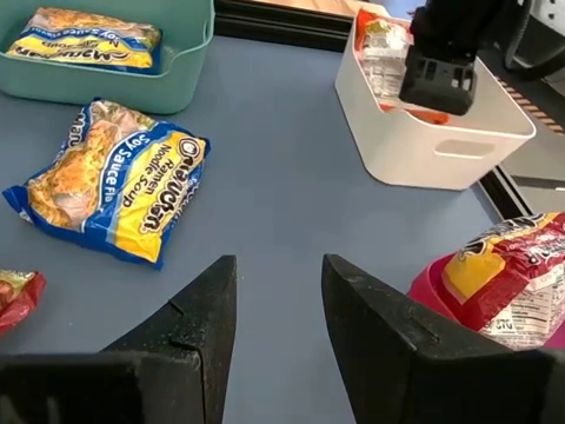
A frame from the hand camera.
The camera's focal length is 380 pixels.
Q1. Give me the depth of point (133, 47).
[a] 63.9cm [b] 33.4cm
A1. [b]

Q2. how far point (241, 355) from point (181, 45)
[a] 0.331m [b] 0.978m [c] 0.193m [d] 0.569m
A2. [a]

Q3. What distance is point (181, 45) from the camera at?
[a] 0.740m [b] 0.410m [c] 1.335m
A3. [b]

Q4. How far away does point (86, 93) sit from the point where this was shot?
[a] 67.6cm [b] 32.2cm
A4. [b]

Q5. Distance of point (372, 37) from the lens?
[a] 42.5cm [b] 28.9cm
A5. [a]

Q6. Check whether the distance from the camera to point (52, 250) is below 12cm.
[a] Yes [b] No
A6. [b]

